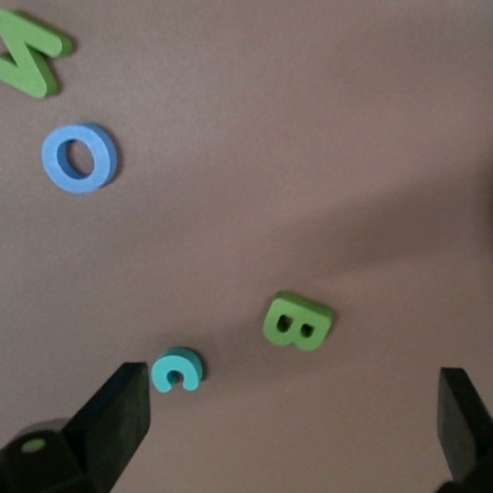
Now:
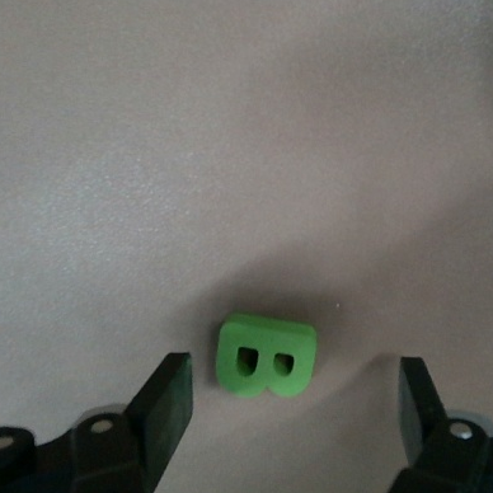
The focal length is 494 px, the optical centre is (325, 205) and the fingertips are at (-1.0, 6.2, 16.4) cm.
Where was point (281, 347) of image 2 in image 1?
[308, 320]
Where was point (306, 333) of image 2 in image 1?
[326, 315]
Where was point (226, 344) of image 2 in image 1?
[274, 311]
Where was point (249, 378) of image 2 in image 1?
[283, 334]
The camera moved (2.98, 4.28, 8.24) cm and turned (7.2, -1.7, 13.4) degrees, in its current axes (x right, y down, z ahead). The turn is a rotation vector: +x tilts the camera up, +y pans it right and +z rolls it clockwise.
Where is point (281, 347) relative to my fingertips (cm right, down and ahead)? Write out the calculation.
Same point in image 1: (308, 320)
Lens distortion: small
Corrected for the turn = (308, 320) rotated by (-7.2, 1.7, -13.4) degrees = (358, 386)
Parallax in x = 358 - 281 = 77 px
Pixels from centre = 358 - 325 = 33 px
Depth = (focal length × move right - pixels from centre × move ahead) / parallax = (494 × 2.98 - 33 × 8.24) / 77 = (1472.12 - 271.92) / 77 = 1200.2 / 77 = 15.6 cm
Right of the camera = (x - centre x) × depth / focal length = (281 - 325) × 15.6 / 494 = -1.4 cm
Down from the camera = (y - centre y) × depth / focal length = (347 - 205) × 15.6 / 494 = 4.5 cm
From the fingertips = (right, down, depth) - fingertips = (-1.4, 4.5, 15.6) - (-1.0, 6.2, 16.4) = (-0.4, -1.7, -0.8) cm
Between the fingers? maybe
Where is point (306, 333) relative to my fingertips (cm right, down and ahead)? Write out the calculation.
Same point in image 1: (326, 315)
Lens distortion: small
Corrected for the turn = (326, 315) rotated by (-7.2, 1.7, -13.4) degrees = (375, 377)
Parallax in x = 375 - 306 = 69 px
Pixels from centre = 375 - 325 = 50 px
Depth = (focal length × move right - pixels from centre × move ahead) / parallax = (494 × 2.98 - 50 × 8.24) / 69 = (1472.12 - 412) / 69 = 1060.12 / 69 = 15.4 cm
Right of the camera = (x - centre x) × depth / focal length = (306 - 325) × 15.4 / 494 = -0.6 cm
Down from the camera = (y - centre y) × depth / focal length = (333 - 205) × 15.4 / 494 = 4.0 cm
From the fingertips = (right, down, depth) - fingertips = (-0.6, 4.0, 15.4) - (-1.0, 6.2, 16.4) = (0.4, -2.2, -1.0) cm
Between the fingers? no
